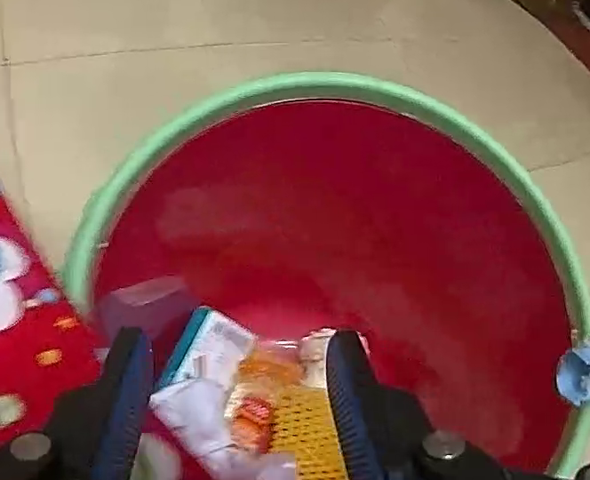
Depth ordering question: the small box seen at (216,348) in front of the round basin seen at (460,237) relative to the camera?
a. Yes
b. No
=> b. No
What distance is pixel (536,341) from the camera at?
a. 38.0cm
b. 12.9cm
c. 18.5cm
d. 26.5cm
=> d. 26.5cm
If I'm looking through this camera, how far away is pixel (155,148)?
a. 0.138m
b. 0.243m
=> b. 0.243m
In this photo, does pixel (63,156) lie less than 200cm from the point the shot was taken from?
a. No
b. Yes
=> b. Yes
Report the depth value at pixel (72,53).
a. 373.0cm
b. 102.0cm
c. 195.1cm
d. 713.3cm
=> b. 102.0cm
